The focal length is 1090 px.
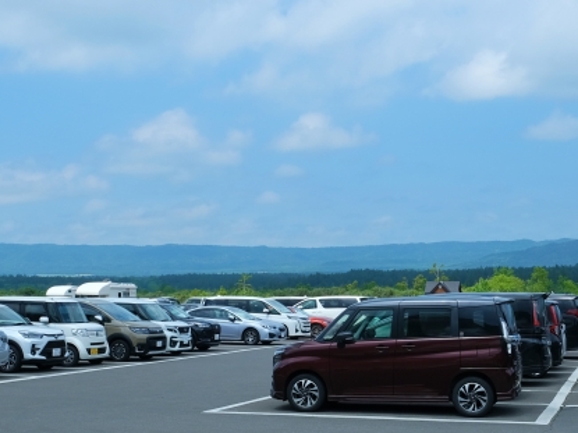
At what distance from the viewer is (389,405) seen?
671 inches

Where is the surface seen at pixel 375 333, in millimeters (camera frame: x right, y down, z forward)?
(1297, 1756, 16274)

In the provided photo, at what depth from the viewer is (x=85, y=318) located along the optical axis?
2808cm

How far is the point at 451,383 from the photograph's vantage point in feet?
51.7

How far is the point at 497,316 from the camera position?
51.9 ft

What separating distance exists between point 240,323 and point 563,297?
13.0 m

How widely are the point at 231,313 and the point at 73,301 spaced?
1250cm

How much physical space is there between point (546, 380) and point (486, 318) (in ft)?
24.3

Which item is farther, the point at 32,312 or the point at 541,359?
the point at 32,312

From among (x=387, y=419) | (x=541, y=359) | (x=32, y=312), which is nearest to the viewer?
(x=387, y=419)

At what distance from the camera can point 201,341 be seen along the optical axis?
33.5 meters

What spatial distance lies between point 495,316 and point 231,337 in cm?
2426

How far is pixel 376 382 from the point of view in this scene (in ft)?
52.8

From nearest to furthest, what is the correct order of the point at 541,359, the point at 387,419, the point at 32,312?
the point at 387,419
the point at 541,359
the point at 32,312

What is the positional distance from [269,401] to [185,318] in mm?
16066

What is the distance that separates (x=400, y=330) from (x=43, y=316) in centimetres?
1389

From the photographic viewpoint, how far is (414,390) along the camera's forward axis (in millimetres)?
15933

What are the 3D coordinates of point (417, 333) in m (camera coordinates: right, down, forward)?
(1.90, 1.73, 16.07)

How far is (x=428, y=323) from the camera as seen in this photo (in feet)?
52.6

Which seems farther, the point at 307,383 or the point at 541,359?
the point at 541,359

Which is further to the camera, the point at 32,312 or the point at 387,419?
the point at 32,312

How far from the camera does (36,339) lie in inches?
955

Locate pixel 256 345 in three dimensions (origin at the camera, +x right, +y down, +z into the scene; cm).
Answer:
(-111, 450, 3770)
